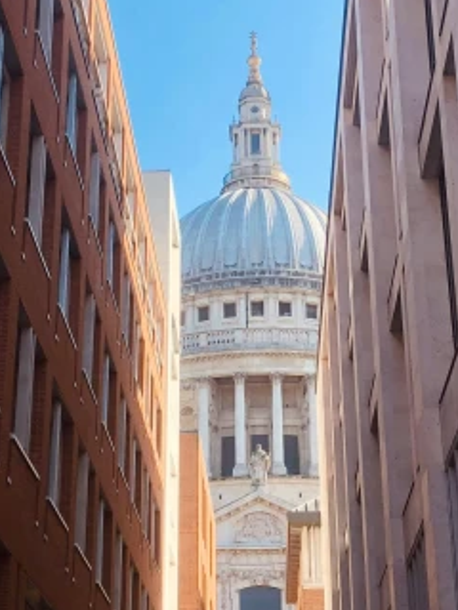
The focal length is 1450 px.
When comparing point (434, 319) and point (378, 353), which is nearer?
point (434, 319)

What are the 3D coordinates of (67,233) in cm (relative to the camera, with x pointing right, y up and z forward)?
(-322, 143, 2885)

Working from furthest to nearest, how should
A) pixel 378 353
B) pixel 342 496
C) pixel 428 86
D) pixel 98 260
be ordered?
pixel 342 496, pixel 98 260, pixel 378 353, pixel 428 86

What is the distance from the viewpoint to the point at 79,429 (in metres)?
28.9

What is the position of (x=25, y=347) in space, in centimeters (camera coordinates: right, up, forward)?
(-335, -70, 2393)

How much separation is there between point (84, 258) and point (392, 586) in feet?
31.4

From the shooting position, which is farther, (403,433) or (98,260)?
(98,260)

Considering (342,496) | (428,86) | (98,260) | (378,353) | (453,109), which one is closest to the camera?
(453,109)

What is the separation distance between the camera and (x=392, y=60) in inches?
947

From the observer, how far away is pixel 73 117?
2987 centimetres

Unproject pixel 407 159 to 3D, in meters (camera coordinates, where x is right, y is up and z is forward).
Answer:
(2.77, 2.26, 22.32)

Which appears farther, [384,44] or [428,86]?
[384,44]

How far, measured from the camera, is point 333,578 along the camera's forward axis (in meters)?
49.9

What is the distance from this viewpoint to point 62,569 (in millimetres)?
26240

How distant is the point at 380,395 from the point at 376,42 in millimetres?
7822

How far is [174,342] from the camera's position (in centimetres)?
6218

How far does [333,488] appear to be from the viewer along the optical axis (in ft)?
161

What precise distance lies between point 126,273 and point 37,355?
1489 cm

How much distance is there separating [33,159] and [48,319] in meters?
2.84

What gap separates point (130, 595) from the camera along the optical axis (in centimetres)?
3853

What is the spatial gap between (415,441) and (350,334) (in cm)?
1466

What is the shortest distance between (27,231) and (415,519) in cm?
779

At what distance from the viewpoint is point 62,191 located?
27599 millimetres
